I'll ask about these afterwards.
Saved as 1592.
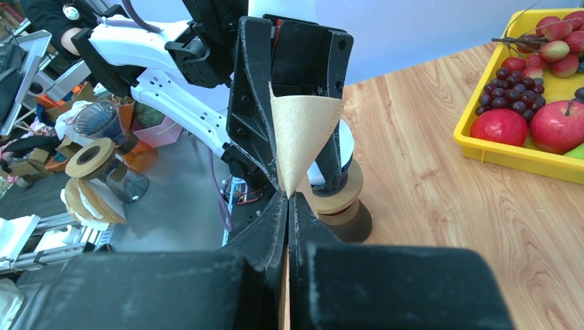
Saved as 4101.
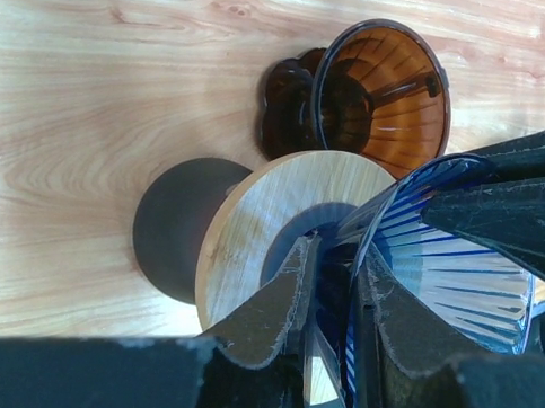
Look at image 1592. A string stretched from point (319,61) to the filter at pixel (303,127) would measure 13.7 cm.
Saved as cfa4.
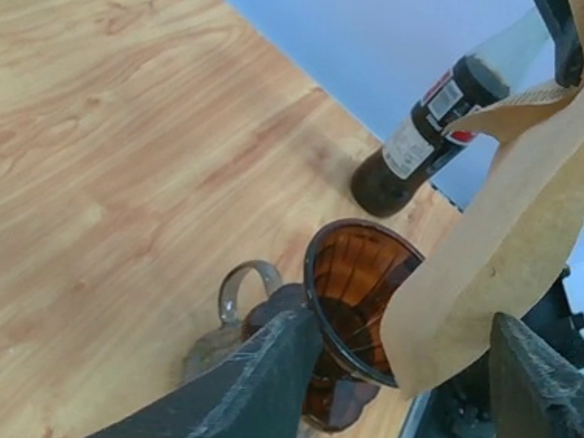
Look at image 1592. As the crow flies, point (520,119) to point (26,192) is 355.0 cm.
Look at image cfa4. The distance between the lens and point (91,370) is 44.8 cm.
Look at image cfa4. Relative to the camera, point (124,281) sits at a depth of 50.2 cm.
